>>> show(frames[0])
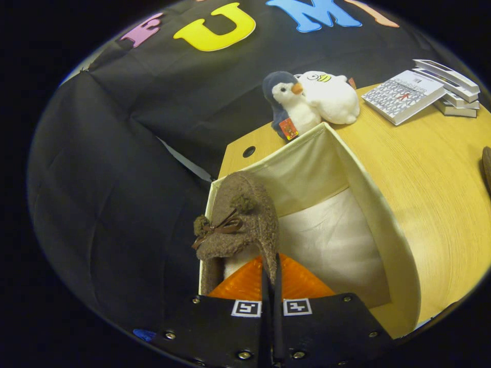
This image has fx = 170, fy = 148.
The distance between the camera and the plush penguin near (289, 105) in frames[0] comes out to 13 inches.
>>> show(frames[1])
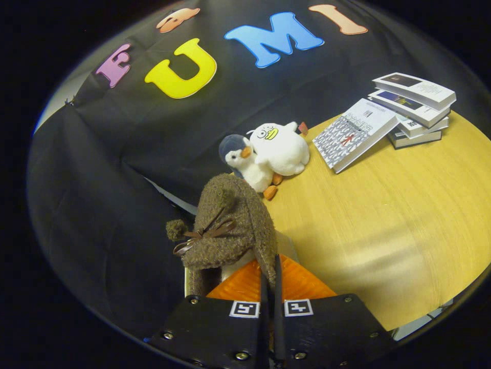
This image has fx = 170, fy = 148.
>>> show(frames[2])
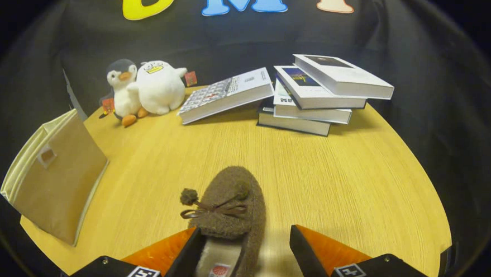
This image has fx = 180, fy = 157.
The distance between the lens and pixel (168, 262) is 3 inches.
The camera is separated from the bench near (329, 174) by 11 inches.
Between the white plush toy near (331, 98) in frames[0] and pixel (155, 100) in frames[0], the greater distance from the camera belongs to pixel (155, 100) in frames[0].
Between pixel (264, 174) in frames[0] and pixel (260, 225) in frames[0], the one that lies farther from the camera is pixel (264, 174) in frames[0].
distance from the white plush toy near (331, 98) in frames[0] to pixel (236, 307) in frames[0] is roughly 17 inches
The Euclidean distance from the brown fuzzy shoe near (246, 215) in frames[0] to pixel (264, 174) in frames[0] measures 4 inches.
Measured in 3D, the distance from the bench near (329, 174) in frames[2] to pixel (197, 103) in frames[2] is 14 inches.
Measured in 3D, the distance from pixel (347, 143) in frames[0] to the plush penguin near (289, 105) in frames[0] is 7 inches.
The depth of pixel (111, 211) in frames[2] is 10 inches.
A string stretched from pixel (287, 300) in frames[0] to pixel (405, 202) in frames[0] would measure 11 inches.
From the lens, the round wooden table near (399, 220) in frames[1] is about 9 inches away.
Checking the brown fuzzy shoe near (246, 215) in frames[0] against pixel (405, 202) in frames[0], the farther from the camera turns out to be pixel (405, 202) in frames[0].
